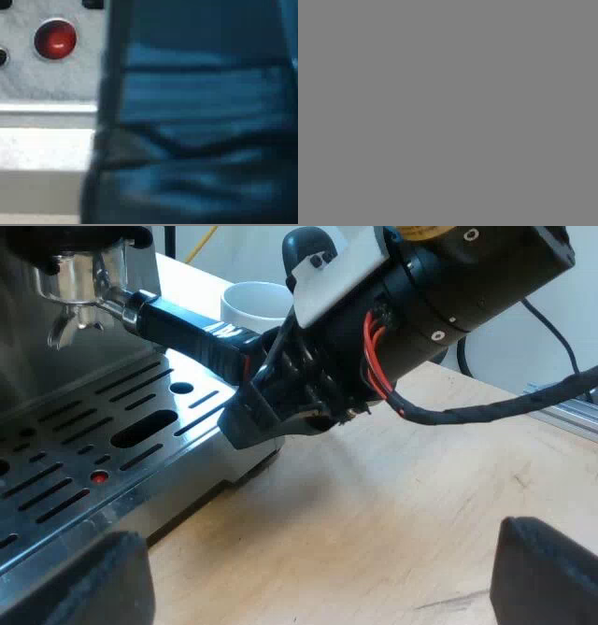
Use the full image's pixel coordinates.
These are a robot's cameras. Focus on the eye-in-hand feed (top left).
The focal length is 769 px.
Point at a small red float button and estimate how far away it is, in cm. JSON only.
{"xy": [56, 39], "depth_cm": 19.7}
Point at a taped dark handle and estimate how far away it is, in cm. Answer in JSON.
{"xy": [206, 99], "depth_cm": 9.2}
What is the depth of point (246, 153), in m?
0.089
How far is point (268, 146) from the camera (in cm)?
9.0
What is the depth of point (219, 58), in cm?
9.3
